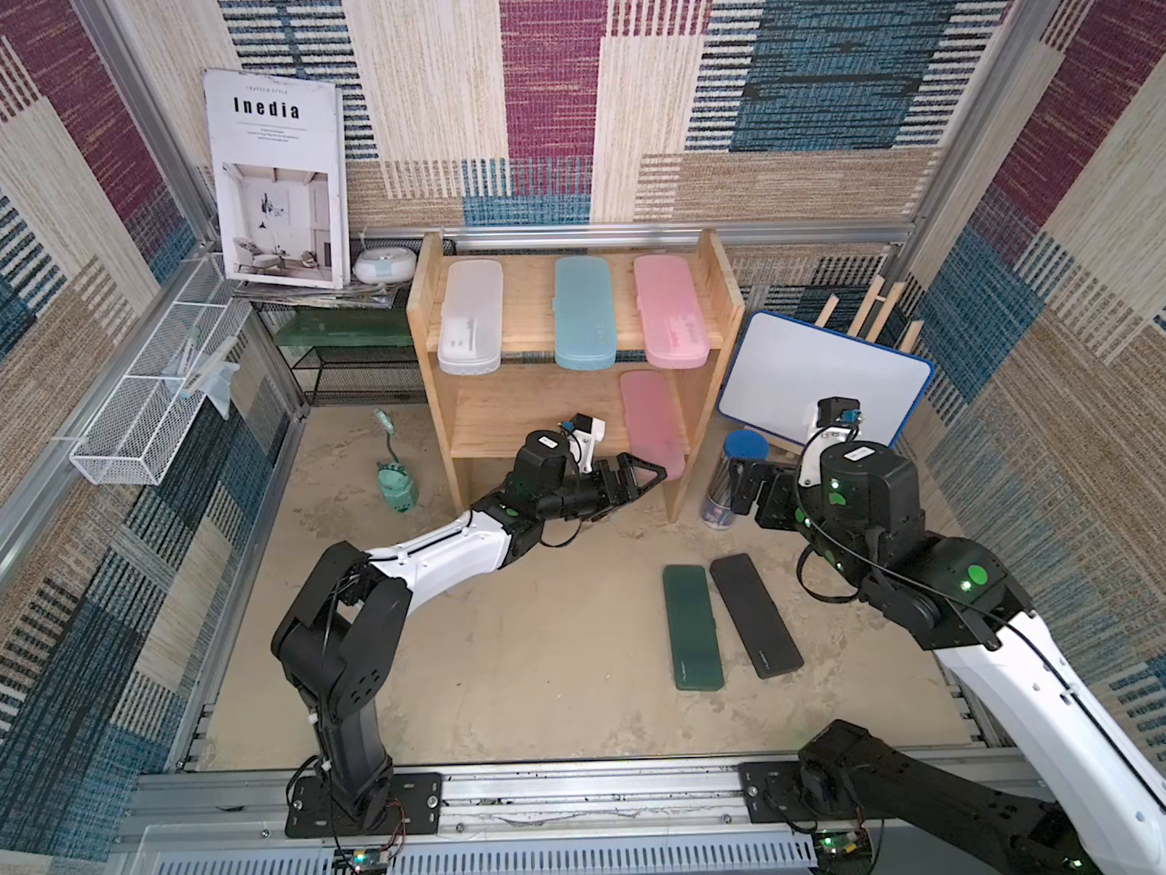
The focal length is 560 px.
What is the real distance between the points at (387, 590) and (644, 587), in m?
0.57
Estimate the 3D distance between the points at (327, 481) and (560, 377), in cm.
51.6
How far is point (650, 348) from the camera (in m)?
0.66
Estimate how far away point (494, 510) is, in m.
0.68
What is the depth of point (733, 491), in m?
0.63
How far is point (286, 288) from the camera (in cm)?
84.6
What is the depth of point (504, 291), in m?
0.76
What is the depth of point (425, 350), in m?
0.70
